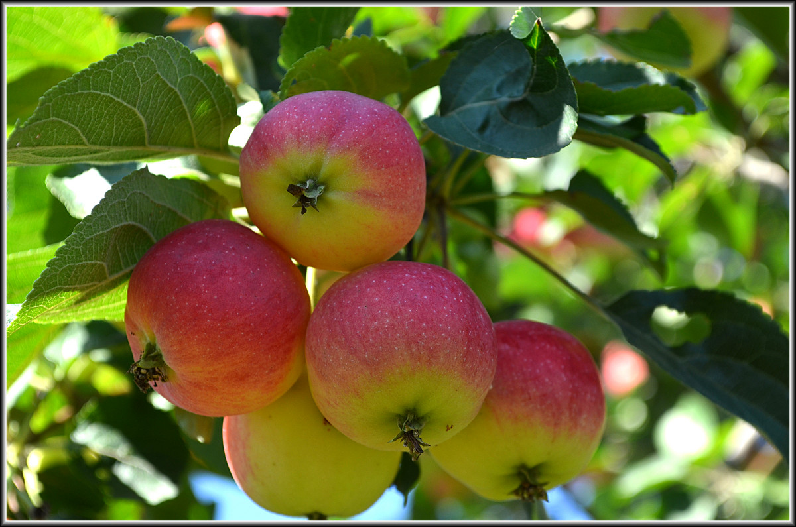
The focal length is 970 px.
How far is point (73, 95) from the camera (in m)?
0.221
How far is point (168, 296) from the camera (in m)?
0.225
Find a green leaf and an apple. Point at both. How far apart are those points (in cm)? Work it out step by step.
Green leaf: pixel (130, 110), depth ≈ 23.4 cm
Apple: pixel (216, 318), depth ≈ 22.4 cm
Gap across the image ≈ 5.5 cm
Depth gap = 23.4 - 22.4 = 1.0 cm
Straight-line distance = sqrt(gap across the image^2 + depth gap^2) = sqrt(5.5^2 + 1.0^2) = 5.6 cm
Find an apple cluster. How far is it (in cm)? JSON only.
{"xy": [355, 333], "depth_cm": 22.2}
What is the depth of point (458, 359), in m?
0.222
